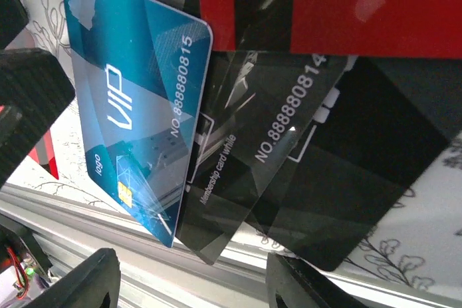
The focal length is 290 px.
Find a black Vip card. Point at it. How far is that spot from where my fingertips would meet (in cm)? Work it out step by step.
Where the fingertips would meet: pixel (196, 263), depth ≈ 9.5 cm
Black Vip card: pixel (374, 139), depth ≈ 5.2 cm
Ahead = object depth - fingertip depth = 5.2 - 9.5 = -4.3 cm
Right of the fingertips ≈ 3.2 cm
Down from the fingertips ≈ -3.8 cm
Total distance = √(ahead² + right² + down²) = √((-4.3)² + 3.2² + (-3.8)²) = 6.6 cm
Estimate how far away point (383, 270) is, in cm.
6.5
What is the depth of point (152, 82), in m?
0.075
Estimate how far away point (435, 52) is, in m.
0.041
